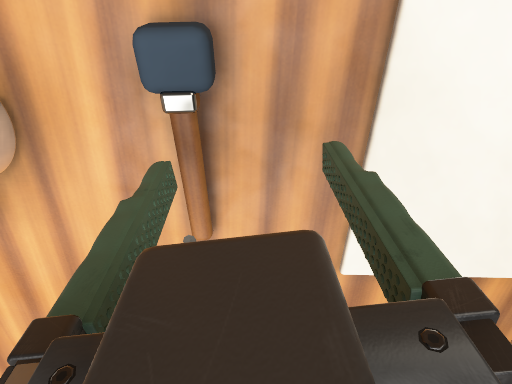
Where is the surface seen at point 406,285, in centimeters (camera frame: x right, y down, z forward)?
(3.9, 2.4, 7.9)

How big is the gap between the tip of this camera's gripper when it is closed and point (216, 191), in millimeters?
63

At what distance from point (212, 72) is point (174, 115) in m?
0.032

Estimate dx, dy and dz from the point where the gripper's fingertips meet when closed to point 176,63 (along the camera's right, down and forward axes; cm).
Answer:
(-3.6, -5.1, -1.1)

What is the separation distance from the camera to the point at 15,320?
290 mm

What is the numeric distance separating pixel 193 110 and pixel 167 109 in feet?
0.047

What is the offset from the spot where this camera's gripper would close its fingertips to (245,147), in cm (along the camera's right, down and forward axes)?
(-0.3, -1.6, 4.0)

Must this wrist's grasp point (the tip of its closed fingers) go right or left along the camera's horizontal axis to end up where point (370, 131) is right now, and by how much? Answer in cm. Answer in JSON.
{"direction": "right", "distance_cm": 7.9}

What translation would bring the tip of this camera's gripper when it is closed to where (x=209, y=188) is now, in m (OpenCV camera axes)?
(-0.029, 0.012, 0.055)

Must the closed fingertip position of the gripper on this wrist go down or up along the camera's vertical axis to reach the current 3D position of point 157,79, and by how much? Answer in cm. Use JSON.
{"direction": "up", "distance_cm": 4.4}

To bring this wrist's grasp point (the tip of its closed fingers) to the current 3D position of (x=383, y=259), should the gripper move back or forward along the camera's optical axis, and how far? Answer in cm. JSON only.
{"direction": "back", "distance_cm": 7.6}

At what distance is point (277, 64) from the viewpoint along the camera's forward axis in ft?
0.601

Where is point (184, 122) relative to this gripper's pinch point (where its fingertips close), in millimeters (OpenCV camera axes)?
(-37, -25, 9)

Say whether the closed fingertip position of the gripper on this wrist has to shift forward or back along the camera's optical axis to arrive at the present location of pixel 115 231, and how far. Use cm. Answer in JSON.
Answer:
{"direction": "back", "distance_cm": 5.7}

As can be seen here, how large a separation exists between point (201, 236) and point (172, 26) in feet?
0.453

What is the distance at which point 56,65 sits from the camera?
0.182 meters

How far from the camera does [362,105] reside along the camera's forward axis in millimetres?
195

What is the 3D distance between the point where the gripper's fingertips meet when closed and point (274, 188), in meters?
0.060

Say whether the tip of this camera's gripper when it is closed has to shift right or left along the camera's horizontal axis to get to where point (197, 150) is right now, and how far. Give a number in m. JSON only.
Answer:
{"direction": "left", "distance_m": 0.032}

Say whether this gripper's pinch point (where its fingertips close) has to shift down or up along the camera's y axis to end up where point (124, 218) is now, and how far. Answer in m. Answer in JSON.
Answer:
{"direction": "down", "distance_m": 0.025}
